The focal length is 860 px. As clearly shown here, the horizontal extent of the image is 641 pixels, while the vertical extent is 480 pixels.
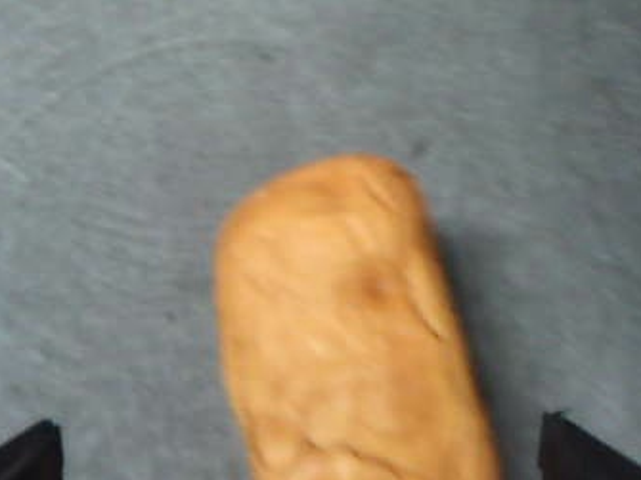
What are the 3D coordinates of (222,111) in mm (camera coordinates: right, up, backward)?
(-25, 33, -218)

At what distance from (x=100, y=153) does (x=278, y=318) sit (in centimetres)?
8.1

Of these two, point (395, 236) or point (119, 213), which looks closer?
point (395, 236)

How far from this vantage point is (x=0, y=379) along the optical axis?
19.4 cm

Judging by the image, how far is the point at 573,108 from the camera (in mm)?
225

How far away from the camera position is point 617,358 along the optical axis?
8.08 inches

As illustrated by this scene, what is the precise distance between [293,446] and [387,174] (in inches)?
2.18

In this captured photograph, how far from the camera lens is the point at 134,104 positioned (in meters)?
0.217

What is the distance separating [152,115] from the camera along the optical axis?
0.711 feet

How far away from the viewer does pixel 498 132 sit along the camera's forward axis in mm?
222

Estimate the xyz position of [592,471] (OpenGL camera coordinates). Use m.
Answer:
(0.032, -0.027, -0.103)

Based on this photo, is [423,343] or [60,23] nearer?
[423,343]

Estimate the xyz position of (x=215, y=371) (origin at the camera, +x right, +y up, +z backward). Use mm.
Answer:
(-24, -30, -198)

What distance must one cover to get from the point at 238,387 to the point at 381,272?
3.4cm

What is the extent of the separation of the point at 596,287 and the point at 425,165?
51mm

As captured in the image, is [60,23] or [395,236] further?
[60,23]

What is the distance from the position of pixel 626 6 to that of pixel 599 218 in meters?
0.062

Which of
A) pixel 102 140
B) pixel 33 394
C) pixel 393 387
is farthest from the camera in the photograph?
pixel 102 140

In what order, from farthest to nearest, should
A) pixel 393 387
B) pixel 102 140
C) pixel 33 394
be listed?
pixel 102 140
pixel 33 394
pixel 393 387

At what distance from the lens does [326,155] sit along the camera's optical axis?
0.216 m

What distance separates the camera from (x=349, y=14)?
229mm

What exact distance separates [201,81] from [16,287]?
6.9 cm

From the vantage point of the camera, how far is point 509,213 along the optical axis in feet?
0.705
